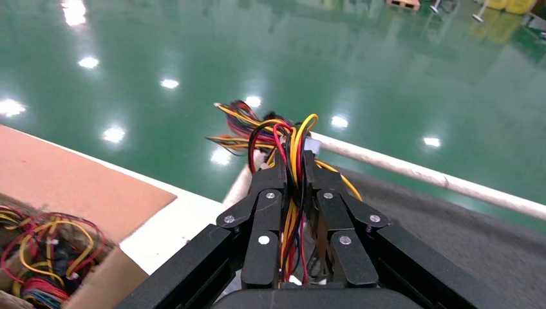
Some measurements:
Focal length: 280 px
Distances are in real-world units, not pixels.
### How far is point x=73, y=260 away from point x=61, y=270?
18 millimetres

### Tell me the distance from the viewpoint to point x=476, y=212.
551 millimetres

### Tell me: point x=160, y=191 or point x=73, y=260, which is nearer the camera?
Point x=73, y=260

### camera to point x=61, y=270 distance pls
321 millimetres

### From the camera, how far is point x=141, y=260?
350 millimetres

